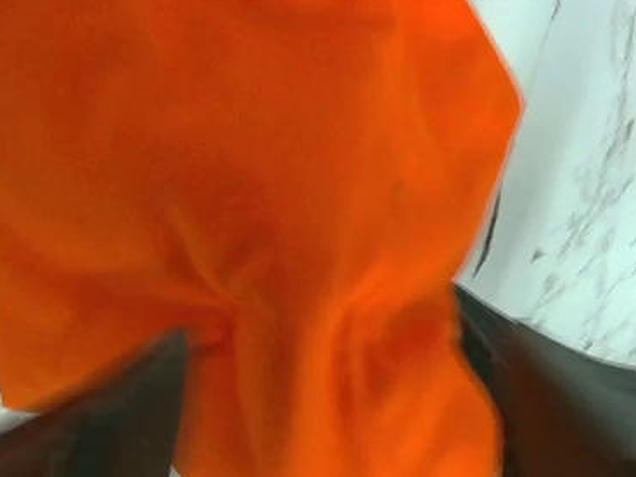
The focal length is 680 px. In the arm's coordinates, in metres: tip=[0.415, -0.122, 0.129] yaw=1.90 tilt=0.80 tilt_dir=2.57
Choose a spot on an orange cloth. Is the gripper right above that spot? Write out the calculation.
Orange cloth: at (223, 108)
Spot straight below the gripper: (266, 285)
Offset right in the image ≈ 0.006 m (measured parallel to the ground, though from here the point appears left of the landing spot)
Offset up in the image ≈ 0.040 m
Image right, in the arm's axes = (cos(yaw), sin(yaw)) = (cos(1.90), sin(1.90)) = (-0.323, 0.946)
Image up, in the arm's axes = (-sin(yaw), cos(yaw)) = (-0.946, -0.323)
Move = offset right × image right + offset up × image up = 0.006 × (-0.323, 0.946) + 0.040 × (-0.946, -0.323) = (-0.040, -0.007) m
Target = tip + move = (0.415, -0.122) + (-0.040, -0.007) = (0.375, -0.129) m
Length of the move = √((-0.040)² + (-0.007)²) = 0.041 m
Lined up (within 0.02 m)? 0.041 ≥ 0.02, so no
